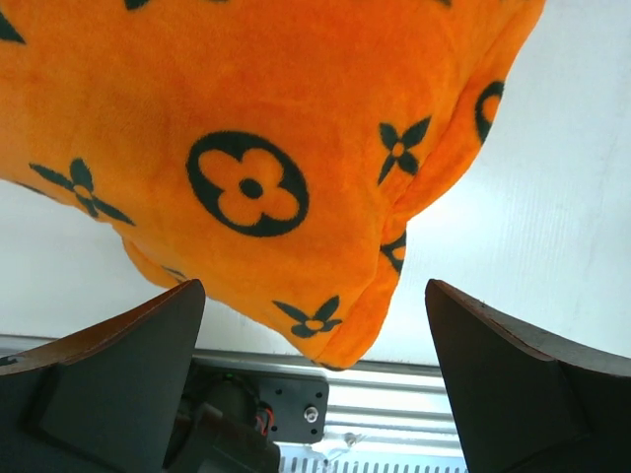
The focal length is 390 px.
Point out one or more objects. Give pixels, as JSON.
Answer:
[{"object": "pillowcase", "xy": [247, 118]}]

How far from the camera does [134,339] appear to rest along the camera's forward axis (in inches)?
3.81

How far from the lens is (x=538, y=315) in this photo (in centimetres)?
39.0

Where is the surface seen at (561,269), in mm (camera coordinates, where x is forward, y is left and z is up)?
(381, -255, -26)

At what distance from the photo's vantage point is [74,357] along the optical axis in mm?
79

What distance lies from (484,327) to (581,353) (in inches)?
0.88

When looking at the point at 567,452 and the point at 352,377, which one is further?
the point at 352,377

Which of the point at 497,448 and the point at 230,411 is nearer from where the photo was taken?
the point at 497,448

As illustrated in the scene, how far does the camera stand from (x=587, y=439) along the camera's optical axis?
2.43 inches

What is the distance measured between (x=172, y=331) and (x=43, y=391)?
5.4 cm

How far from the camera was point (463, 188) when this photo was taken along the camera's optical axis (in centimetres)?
36.2

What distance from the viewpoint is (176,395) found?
0.13m

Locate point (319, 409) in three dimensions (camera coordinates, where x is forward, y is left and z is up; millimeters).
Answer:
(393, -13, -168)

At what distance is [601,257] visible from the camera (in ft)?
1.25

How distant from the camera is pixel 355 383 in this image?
399 mm

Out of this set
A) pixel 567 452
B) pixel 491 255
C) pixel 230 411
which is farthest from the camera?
pixel 491 255

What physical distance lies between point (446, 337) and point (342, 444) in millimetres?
334
